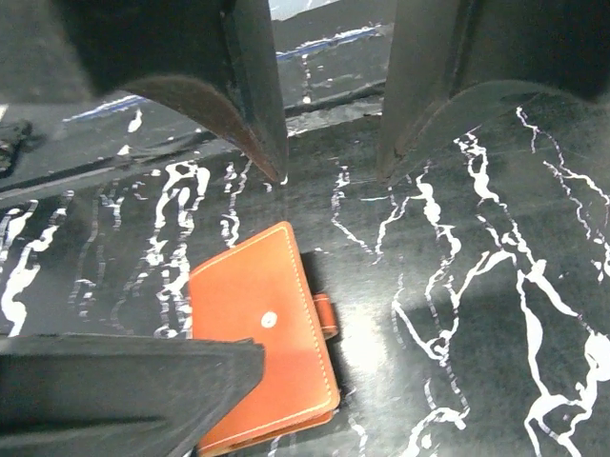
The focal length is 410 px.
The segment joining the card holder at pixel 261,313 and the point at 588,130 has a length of 8.7 in.
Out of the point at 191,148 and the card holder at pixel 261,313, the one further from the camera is the point at 191,148.
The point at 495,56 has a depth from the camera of 1.8 in.
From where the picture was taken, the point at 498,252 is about 8.6 in away.
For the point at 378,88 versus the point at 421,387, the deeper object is the point at 378,88.
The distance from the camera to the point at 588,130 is 9.3 in.
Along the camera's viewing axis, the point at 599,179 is 8.7 in out.
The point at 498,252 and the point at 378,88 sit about 6.3 in from each other.
